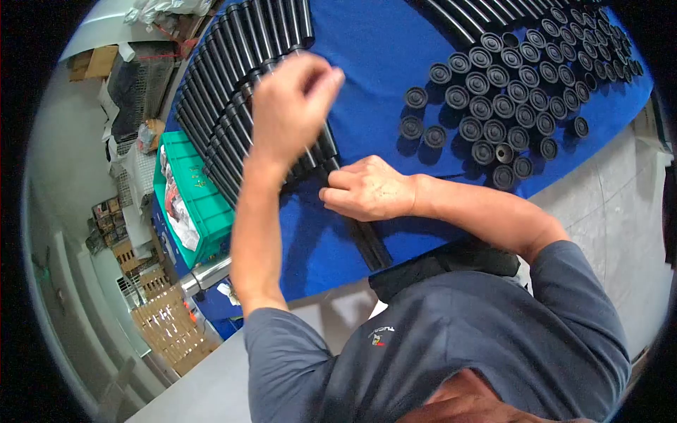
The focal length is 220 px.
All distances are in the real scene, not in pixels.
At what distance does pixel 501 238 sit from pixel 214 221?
2.042ft

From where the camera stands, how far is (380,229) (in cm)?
38.0

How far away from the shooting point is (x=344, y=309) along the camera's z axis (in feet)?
3.07

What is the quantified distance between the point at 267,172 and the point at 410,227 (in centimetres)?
26.0

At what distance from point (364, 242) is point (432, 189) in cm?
16.9

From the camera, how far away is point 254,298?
0.28 m

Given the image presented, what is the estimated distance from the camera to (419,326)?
0.23 m

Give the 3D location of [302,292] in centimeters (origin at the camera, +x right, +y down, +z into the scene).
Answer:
(-13.1, 21.3, 54.9)

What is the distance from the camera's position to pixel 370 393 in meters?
0.16

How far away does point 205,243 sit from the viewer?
0.49 meters

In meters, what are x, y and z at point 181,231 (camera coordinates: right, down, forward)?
(-0.592, 0.058, 0.584)

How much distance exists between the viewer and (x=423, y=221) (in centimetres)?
37.0

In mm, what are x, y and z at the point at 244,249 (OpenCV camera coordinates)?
(-145, 47, 266)

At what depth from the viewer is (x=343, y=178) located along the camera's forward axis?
0.29 m

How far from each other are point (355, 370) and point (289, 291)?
430 mm

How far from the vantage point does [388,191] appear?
27.9cm
